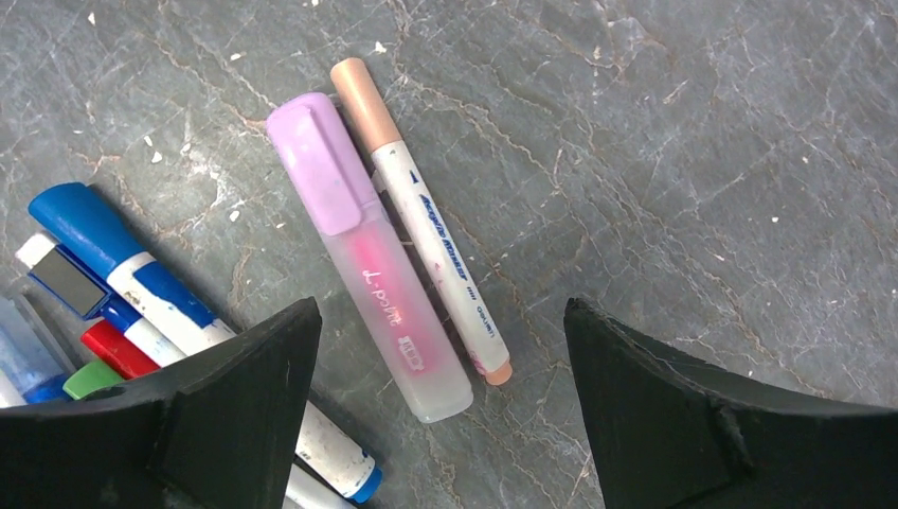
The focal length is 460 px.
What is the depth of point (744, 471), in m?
0.061
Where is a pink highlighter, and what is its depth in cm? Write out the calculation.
Location: (371, 286)
Edges: (291, 100), (449, 416)
Size in pixels = √((449 − 291)² + (416 − 100)²) = 353 px
Actual size ≈ 11.8 cm
Distance = focal length × actual size ÷ size in pixels = 460 × 11.8 ÷ 353 = 15.4 cm
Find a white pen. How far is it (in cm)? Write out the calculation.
Location: (439, 255)
Edges: (343, 62), (504, 382)
Size in pixels = √((504 − 343)² + (382 − 62)²) = 358 px
Actual size ≈ 12.4 cm
Distance = focal length × actual size ÷ size in pixels = 460 × 12.4 ÷ 358 = 15.9 cm
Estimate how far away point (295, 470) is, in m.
0.159
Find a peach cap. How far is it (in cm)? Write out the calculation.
Location: (362, 90)
Edges: (342, 62), (383, 144)
Size in pixels = √((383 − 342)² + (144 − 62)²) = 92 px
Actual size ≈ 3.0 cm
Distance = focal length × actual size ÷ size in pixels = 460 × 3.0 ÷ 92 = 15.0 cm
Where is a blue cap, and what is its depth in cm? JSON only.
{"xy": [85, 217], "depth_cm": 14.1}
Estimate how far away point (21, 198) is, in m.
0.150
